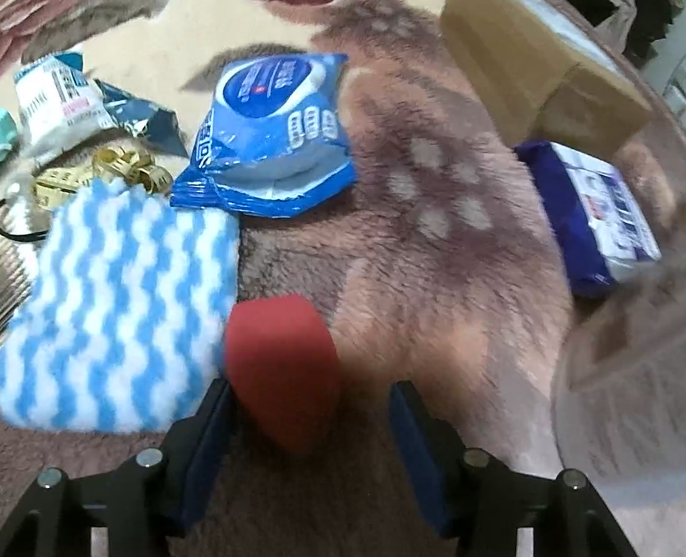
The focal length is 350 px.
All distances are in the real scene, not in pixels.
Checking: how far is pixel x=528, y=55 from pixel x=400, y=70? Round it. approx 8 centimetres
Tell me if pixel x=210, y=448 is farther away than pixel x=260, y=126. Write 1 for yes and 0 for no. 0
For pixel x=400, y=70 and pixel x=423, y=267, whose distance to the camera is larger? Pixel x=400, y=70 is more distant.
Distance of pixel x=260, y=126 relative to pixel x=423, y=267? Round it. ~8 centimetres
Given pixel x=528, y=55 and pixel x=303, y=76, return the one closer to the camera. Should be pixel x=303, y=76.
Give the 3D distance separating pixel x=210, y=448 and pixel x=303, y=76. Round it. That's roughly 14 centimetres.
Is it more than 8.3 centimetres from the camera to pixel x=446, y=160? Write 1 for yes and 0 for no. 1
